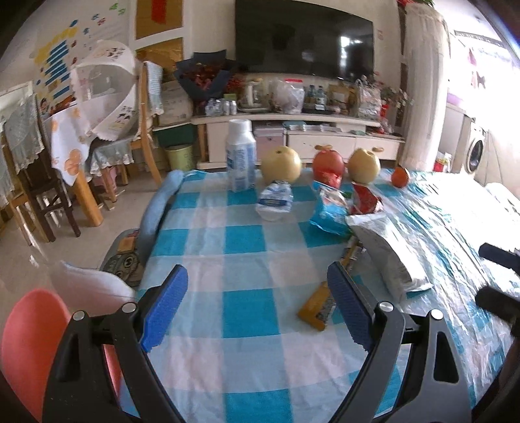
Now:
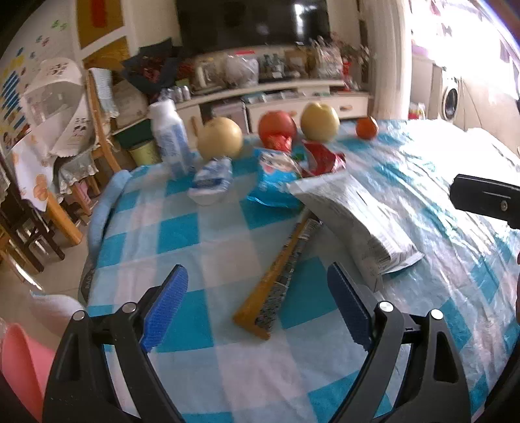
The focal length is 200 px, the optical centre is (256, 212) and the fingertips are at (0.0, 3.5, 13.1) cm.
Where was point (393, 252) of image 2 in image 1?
[414, 277]
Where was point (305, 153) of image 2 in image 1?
[352, 193]
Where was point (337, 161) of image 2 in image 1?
[378, 204]
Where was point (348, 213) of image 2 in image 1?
[388, 245]
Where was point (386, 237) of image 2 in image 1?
[410, 266]
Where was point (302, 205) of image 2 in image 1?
[350, 234]
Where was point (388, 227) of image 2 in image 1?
[411, 260]
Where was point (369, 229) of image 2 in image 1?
[400, 259]
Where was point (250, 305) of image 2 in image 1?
[314, 303]
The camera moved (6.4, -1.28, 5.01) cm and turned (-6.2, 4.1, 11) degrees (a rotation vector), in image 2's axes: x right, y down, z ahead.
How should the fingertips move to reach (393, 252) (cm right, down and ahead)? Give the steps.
Same point in image 1: (414, 277)
Lens distortion: too large to triangulate
Depth by eye ≈ 13.9 cm
Right of the camera ≈ 11.7 cm
Down from the camera ≈ 3.4 cm
Offset = (right, down, depth) − fingertips = (11.7, 3.4, 13.9) − (0.0, 3.5, 13.1) = (11.7, -0.1, 0.8) cm
Between the fingers? no
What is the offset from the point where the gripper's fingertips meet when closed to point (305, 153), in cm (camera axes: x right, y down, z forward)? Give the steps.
Same point in image 1: (352, 193)
Lens distortion: too large to triangulate
Depth by eye ≈ 29.0 cm
Right of the camera ≈ 7.5 cm
Down from the camera ≈ -9.0 cm
Offset = (right, down, depth) − fingertips = (7.5, -9.0, 29.0) − (0.0, 3.5, 13.1) = (7.5, -12.5, 15.9) cm
Between the fingers? no
